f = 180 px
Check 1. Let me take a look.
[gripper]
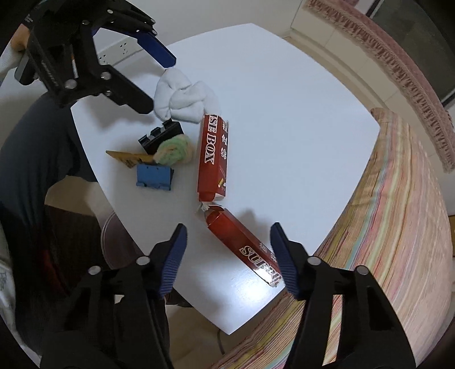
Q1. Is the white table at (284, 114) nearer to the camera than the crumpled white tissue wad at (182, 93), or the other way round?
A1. The crumpled white tissue wad

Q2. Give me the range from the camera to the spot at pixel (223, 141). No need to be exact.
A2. 15 centimeters

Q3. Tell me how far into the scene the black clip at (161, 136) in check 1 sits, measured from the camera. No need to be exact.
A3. 14 centimeters

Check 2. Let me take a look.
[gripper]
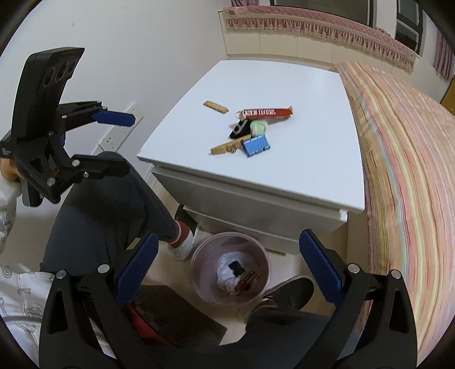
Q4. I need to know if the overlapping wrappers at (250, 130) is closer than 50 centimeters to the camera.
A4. Yes

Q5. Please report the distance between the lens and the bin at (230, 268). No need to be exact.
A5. 58 centimeters

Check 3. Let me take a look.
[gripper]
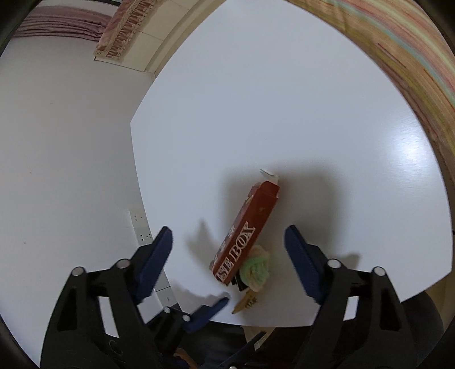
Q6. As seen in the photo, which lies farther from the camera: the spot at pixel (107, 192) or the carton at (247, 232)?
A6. The spot at pixel (107, 192)

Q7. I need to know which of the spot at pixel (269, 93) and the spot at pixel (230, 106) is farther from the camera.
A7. The spot at pixel (230, 106)

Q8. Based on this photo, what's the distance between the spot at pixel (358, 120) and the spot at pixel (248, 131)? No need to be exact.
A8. 8 centimeters

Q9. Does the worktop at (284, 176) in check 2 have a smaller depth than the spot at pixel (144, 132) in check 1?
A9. No

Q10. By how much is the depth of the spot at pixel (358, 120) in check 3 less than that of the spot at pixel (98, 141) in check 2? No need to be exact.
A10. 41 centimeters

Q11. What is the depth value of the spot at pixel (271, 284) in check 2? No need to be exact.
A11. 53 centimeters

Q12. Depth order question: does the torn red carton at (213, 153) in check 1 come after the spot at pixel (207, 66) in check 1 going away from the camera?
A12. No

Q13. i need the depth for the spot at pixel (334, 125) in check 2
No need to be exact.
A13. 23 centimeters

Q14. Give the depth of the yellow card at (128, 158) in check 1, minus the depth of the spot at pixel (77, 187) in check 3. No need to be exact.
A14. -35 centimeters

